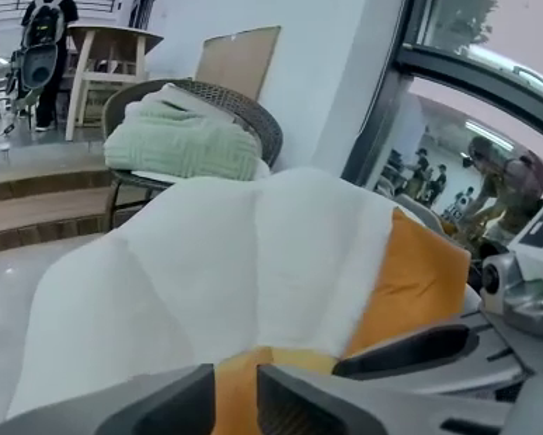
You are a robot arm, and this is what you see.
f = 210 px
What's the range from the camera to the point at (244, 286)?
About 0.370 meters
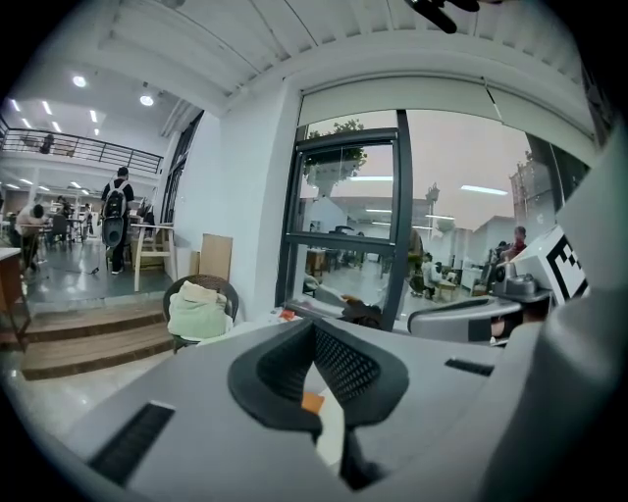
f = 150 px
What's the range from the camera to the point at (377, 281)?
About 1.063 meters
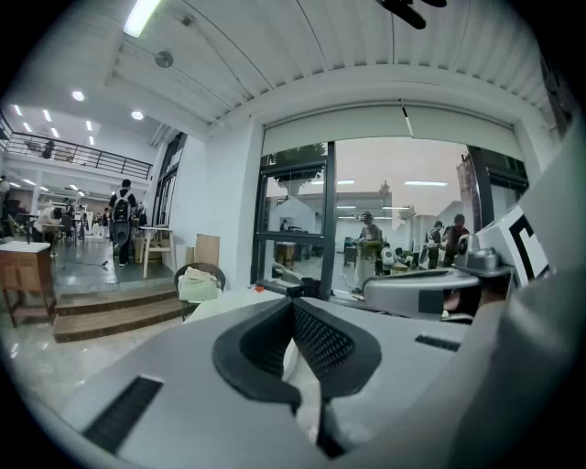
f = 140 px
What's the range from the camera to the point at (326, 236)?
About 1.293 meters
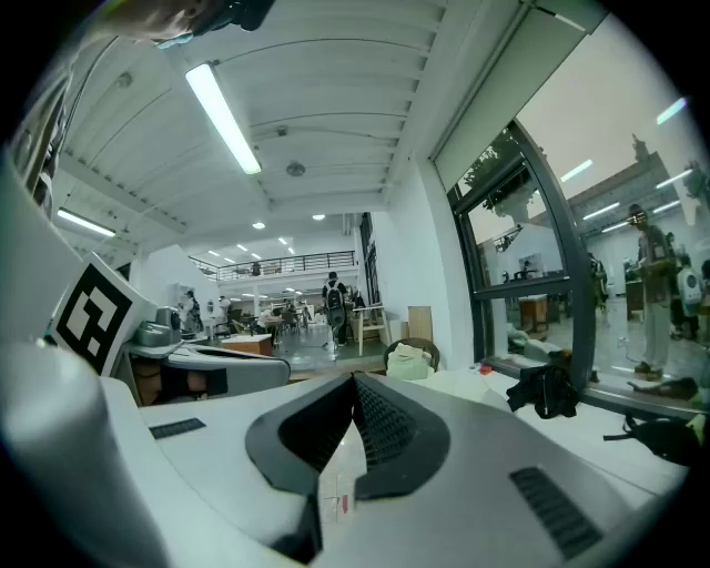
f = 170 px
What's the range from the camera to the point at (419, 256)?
About 1.809 meters
